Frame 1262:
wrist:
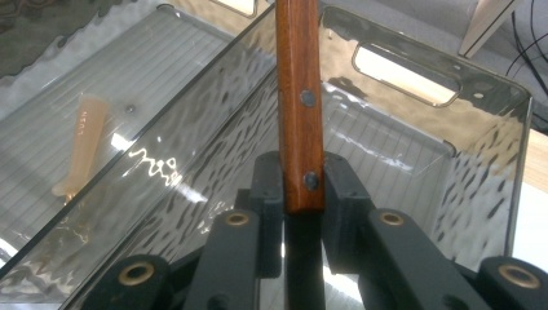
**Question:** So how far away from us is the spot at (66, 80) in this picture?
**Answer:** Its depth is about 24.5 cm.

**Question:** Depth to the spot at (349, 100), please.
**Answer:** It's about 26.5 cm away.

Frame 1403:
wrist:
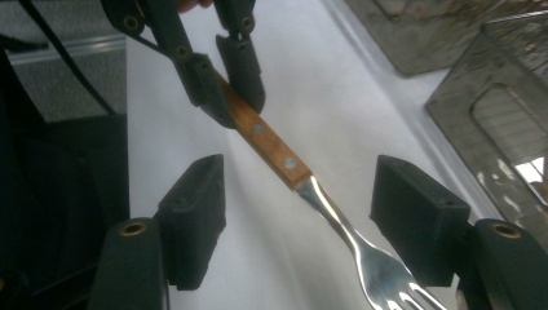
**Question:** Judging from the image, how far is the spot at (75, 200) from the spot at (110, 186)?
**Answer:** roughly 2.8 cm

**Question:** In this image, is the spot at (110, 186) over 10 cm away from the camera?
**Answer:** yes

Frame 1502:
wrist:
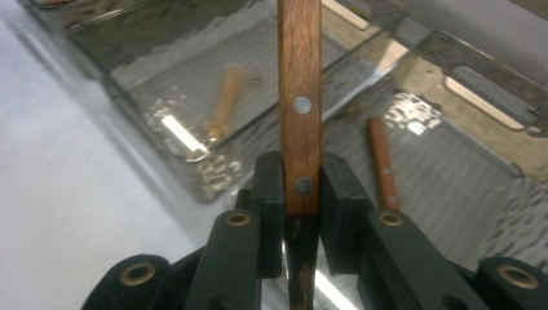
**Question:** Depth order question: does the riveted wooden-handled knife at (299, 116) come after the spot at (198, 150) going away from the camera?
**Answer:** no

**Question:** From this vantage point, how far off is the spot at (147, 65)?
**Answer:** It's 27.9 cm away.

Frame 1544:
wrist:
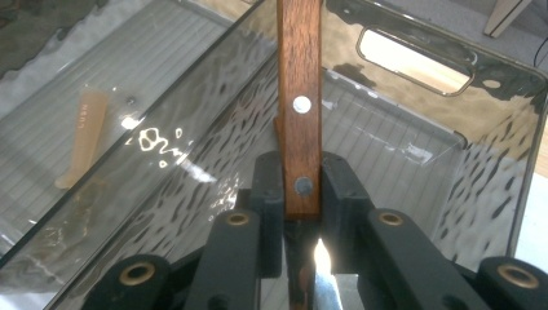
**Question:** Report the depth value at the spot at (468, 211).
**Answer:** I'd estimate 17.4 cm.

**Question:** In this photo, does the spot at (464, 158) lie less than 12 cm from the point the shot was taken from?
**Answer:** no

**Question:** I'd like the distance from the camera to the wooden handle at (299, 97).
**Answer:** Its depth is about 7.7 cm.

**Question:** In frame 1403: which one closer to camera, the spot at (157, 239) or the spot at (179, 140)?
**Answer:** It looks like the spot at (157, 239) is nearer.

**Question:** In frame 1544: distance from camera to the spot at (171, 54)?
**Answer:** Approximately 26.2 cm.

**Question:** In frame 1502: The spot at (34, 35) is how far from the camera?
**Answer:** About 30.6 cm from the camera.

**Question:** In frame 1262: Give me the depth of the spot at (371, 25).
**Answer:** Roughly 20.8 cm.

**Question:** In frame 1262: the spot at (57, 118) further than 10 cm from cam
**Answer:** yes

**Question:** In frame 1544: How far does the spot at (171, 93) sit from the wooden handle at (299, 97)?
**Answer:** The distance is about 10.1 cm.

